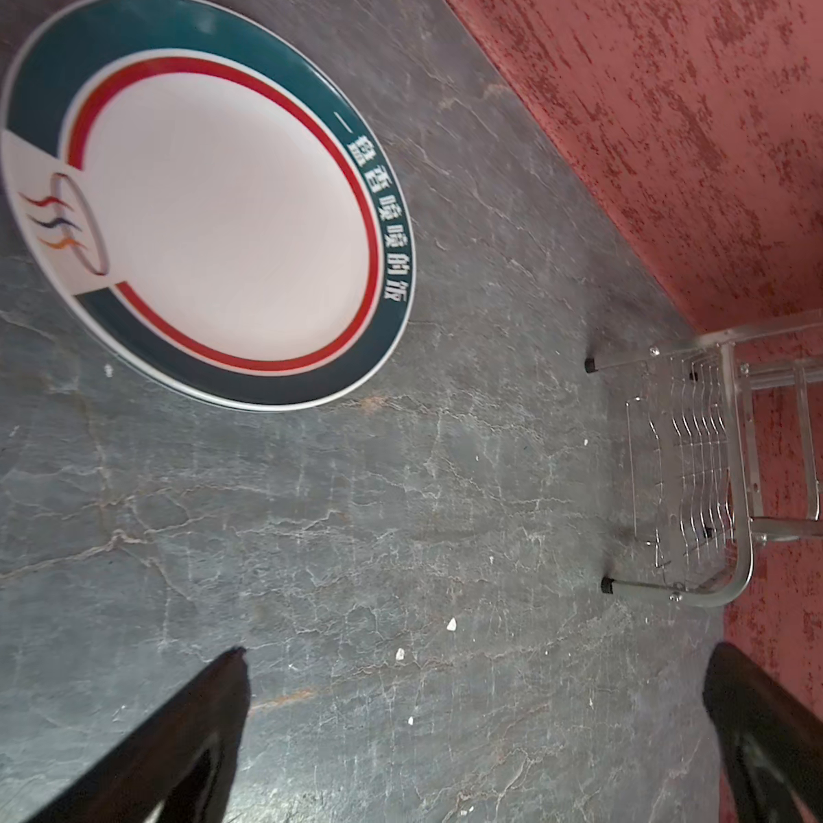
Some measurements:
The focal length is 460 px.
The gripper should point straight at the plate at (201, 184). How far must it move in each in-plane direction in inches?
Answer: Go 5.8 inches to the left and 3.0 inches up.
How much more forward travel do the fingers need to be level with the plate at (201, 184) in inches?
Answer: Around 8.2 inches to go.
